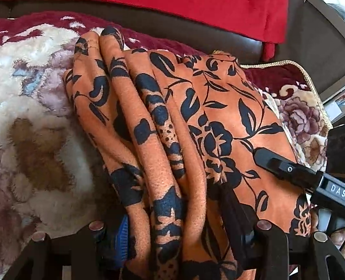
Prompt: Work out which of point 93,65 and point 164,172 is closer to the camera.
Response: point 164,172

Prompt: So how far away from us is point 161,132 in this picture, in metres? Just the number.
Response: 0.10

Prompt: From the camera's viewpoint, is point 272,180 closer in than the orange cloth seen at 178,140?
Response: no

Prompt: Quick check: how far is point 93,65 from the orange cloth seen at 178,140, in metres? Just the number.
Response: 0.08

